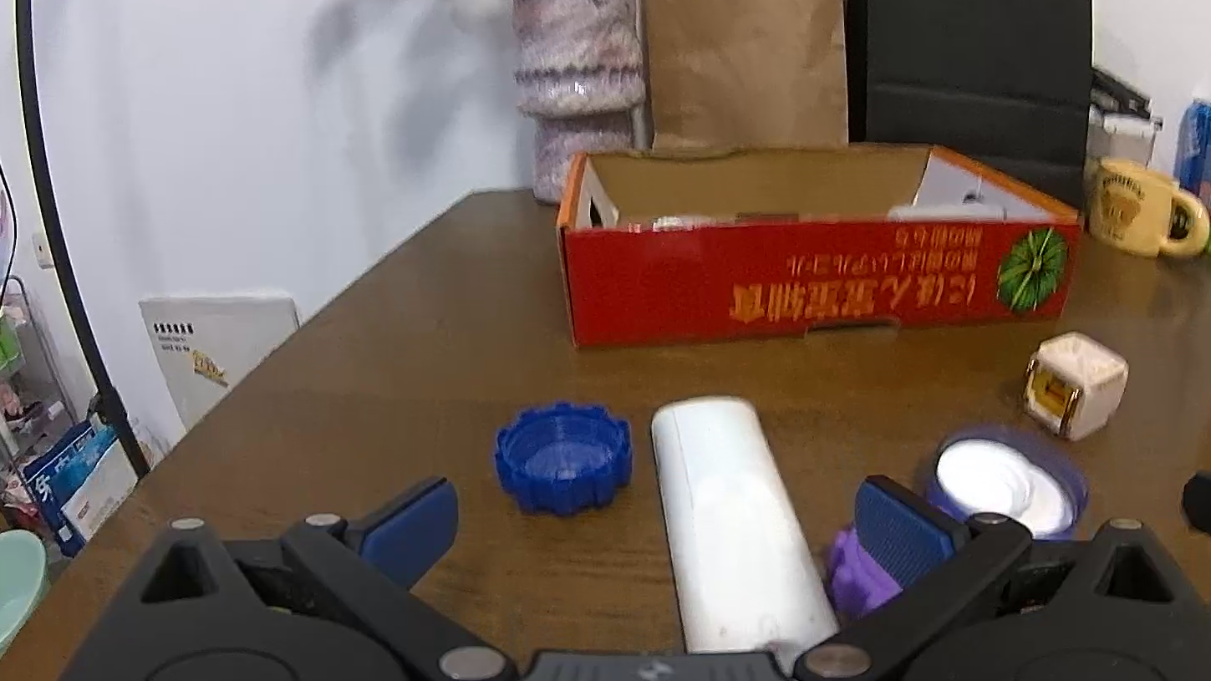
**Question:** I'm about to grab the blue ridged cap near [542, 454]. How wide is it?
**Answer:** Approx. 5.2 cm

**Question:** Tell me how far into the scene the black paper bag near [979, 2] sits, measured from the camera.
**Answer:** Approx. 48.6 cm

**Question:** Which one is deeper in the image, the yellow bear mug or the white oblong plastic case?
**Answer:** The yellow bear mug

